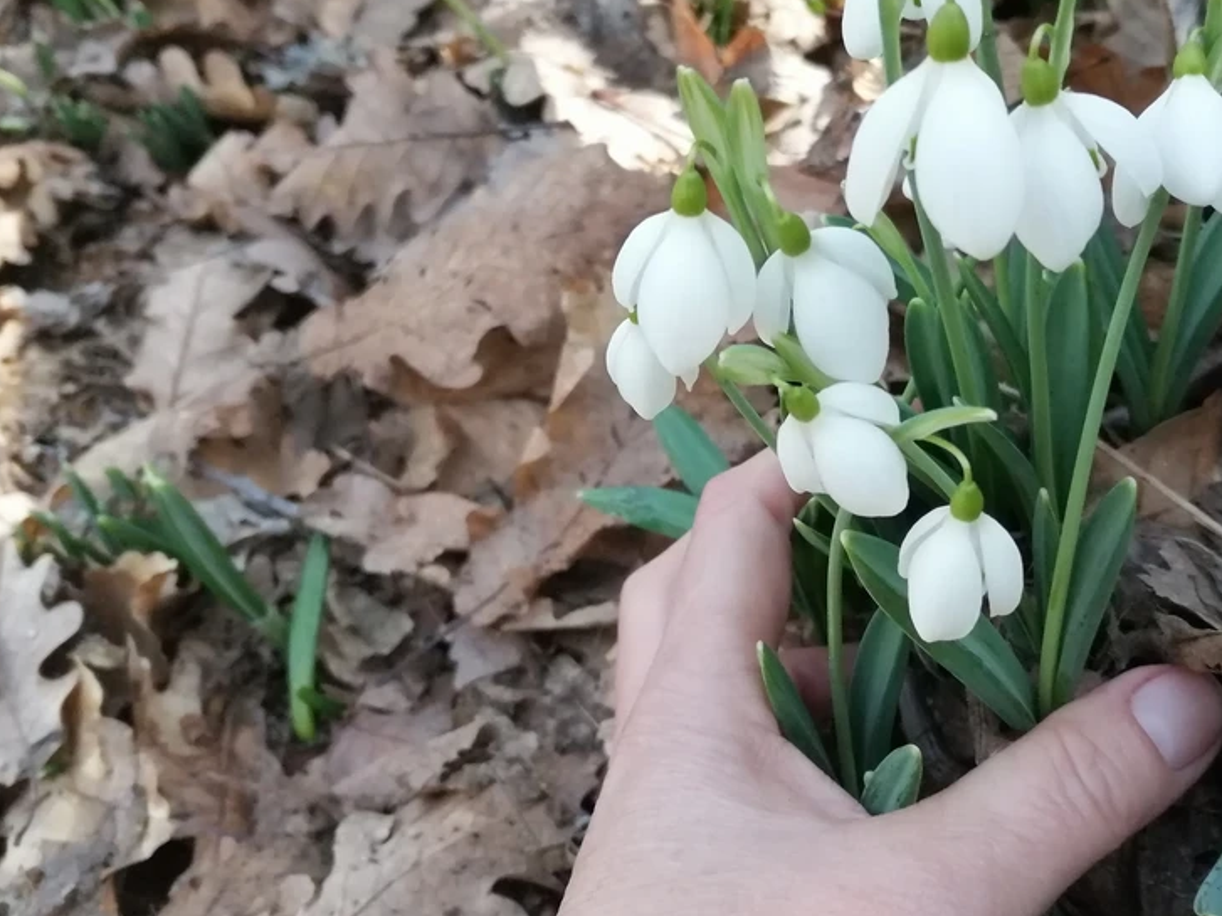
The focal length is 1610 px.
* **the green flower stem @ <1090, 458> camera depth:** 19.4 cm
* **point <1123, 446> depth value:** 26.3 cm
* **range to point <804, 261>:** 17.7 cm
